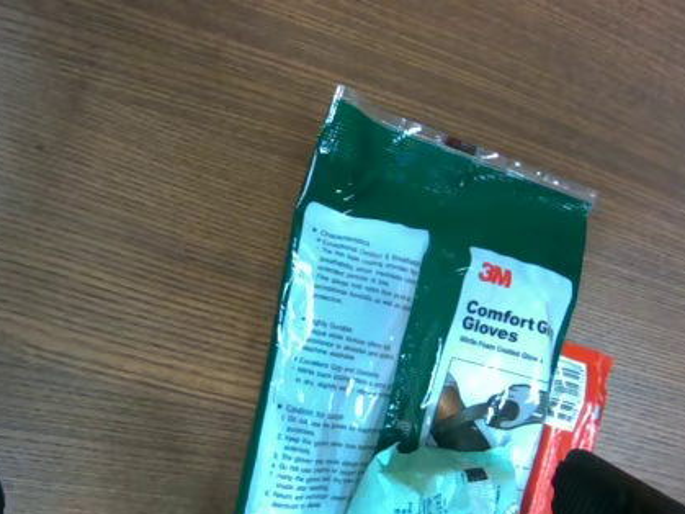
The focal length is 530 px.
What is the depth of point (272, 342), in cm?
19.9
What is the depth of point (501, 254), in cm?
21.9
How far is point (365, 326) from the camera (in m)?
0.20
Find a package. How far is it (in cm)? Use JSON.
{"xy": [438, 236], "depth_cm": 21.3}
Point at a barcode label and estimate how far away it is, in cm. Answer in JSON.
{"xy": [569, 374], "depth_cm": 23.9}
